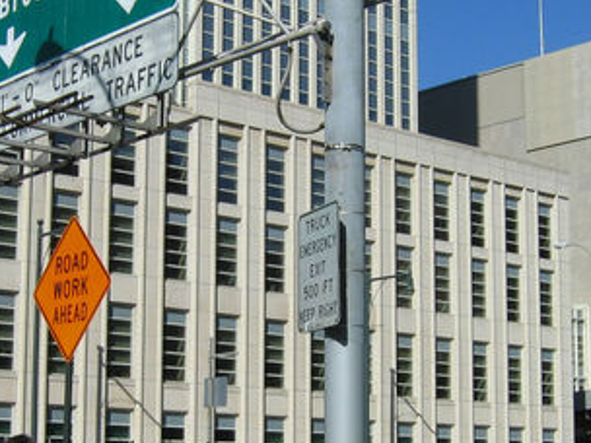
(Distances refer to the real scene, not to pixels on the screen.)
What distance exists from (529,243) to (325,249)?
51.7 meters

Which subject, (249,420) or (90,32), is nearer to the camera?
(90,32)

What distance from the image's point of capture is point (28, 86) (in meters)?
16.6

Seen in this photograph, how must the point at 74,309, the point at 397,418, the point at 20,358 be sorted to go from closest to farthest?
the point at 74,309 → the point at 20,358 → the point at 397,418

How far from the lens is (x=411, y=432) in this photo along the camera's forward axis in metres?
56.7

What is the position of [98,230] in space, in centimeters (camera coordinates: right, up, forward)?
(-772, -35, 4804)

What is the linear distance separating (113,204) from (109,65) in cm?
3416

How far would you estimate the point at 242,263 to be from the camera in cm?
5234

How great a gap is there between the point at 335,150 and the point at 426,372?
45.1 meters

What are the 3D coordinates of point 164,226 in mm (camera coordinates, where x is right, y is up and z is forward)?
(-5398, -208, 50476)

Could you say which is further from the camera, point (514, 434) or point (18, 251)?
point (514, 434)

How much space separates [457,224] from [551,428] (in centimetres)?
1216

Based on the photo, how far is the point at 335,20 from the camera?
1413 cm

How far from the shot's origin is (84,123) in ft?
54.5

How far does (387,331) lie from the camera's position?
56.3 metres

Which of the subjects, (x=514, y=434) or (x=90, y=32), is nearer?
(x=90, y=32)

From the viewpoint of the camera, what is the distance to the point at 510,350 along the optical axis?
62230mm

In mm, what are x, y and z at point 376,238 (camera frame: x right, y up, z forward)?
(3725, -770, 56567)

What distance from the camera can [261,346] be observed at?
52033 mm

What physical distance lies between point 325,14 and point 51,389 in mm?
34503

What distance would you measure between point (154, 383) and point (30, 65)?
33553mm

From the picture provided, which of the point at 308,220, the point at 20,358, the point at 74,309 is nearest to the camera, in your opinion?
the point at 74,309

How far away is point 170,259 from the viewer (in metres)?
50.7
